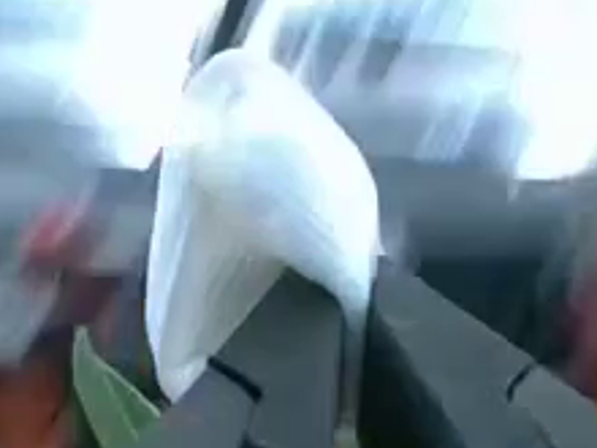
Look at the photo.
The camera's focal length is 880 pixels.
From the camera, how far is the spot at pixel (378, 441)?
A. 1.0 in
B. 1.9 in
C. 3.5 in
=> C.
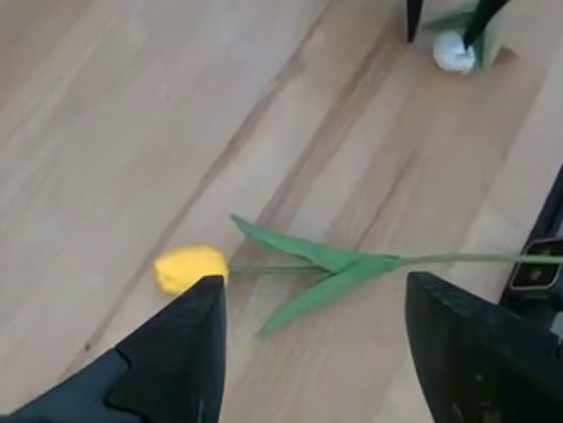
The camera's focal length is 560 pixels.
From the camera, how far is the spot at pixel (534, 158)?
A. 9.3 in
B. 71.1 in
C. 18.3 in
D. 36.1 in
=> C.
